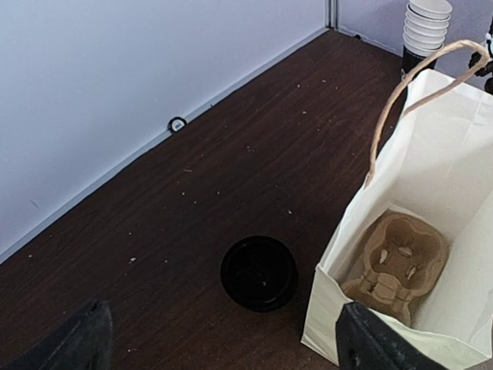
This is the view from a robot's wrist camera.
Which way, leftward or rightward in the camera's view, must the brown cup carrier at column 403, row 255 be slid to knock into the black round lid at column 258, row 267?
A. rightward B. leftward
Answer:
B
If this camera image were flipped horizontally twice, which side of the black round lid would the brown cup carrier be on: right or left?
A. left B. right
Answer:
B
